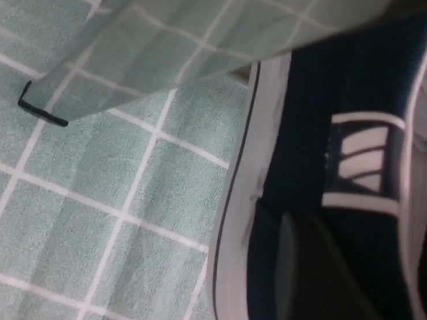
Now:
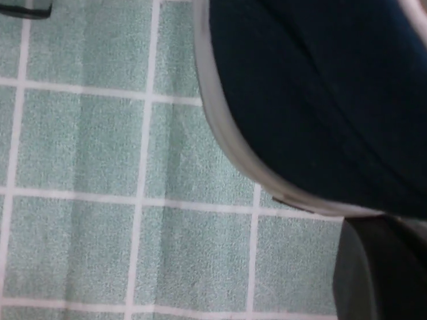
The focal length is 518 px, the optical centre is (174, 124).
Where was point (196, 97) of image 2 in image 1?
[163, 228]
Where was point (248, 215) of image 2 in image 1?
out of view
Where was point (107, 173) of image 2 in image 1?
[65, 275]
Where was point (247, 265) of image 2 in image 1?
out of view
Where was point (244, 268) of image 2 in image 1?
out of view
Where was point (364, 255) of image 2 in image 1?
on the gripper
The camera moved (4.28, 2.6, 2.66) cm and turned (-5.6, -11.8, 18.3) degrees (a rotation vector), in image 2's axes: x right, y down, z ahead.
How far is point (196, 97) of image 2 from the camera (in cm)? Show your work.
Same point in image 1: (163, 228)
Lens distortion: small
Without the rotation = (163, 228) rotated by (5.6, 11.8, -18.3) degrees = (294, 160)
Shift in x = 294 − 196 = 98 px
Pixels from centre = 294 − 174 = 120 px
Depth = (focal length × move right − pixels from centre × move ahead) ÷ shift = (518 × 4.28 − 120 × 2.66) ÷ 98 = (2217.04 − 319.2) ÷ 98 = 1897.84 ÷ 98 = 19.4 cm
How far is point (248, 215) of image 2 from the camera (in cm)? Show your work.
Same point in image 1: out of view, so can't triangulate
Depth ≈ 20.1 cm
